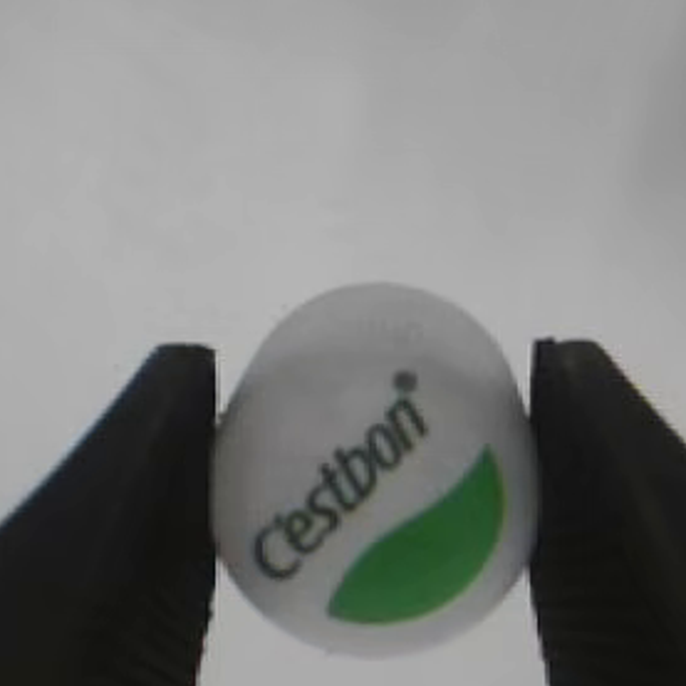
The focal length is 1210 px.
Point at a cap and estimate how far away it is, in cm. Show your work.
Position in the image: (372, 469)
Opposite edges: (375, 286), (375, 655)
Size in pixels = 655 - 286 = 369 px
Actual size: about 3.4 cm
Depth = focal length * actual size / size in pixels = 1210 * 3.4 / 369 = 11.1 cm
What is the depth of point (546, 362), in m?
0.11
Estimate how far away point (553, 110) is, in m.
0.16
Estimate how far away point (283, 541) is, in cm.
10.9
